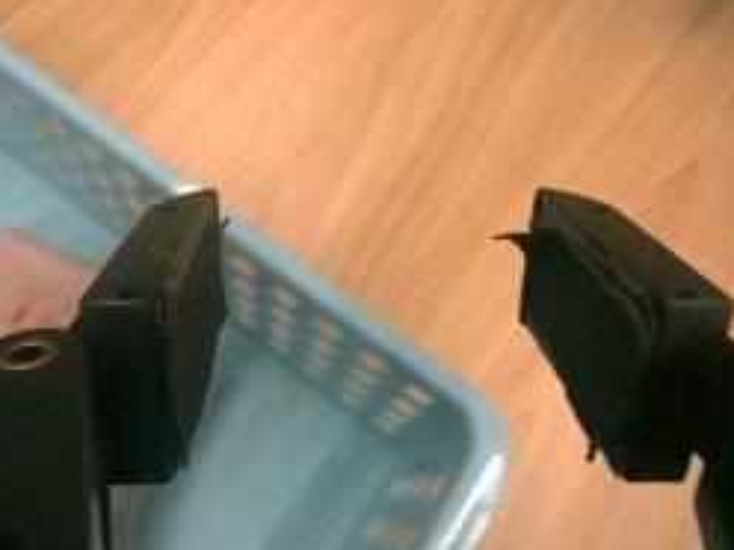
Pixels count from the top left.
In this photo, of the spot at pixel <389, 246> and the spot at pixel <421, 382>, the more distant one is the spot at pixel <389, 246>.
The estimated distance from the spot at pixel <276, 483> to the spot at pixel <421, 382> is 0.090 m.
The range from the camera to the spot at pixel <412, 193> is 0.275 m.
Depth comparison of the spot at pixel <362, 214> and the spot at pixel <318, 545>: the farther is the spot at pixel <362, 214>.
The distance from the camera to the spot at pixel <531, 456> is 0.243 m.
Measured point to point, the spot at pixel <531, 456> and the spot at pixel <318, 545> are 0.084 m apart.
